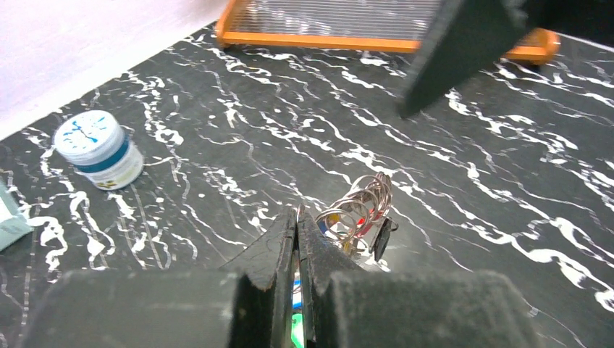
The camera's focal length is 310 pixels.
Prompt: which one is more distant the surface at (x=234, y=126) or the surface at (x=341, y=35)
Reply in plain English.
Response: That's the surface at (x=341, y=35).

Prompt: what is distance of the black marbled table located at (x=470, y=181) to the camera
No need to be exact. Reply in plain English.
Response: Depth: 0.35 m.

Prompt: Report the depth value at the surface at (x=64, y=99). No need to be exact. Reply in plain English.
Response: Around 0.47 m.

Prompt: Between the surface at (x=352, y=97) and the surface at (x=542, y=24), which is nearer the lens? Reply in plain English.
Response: It's the surface at (x=542, y=24).

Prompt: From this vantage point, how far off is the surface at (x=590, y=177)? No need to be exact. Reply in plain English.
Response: It's 0.34 m away.

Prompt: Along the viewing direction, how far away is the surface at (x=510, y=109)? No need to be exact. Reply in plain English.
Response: Roughly 0.41 m.

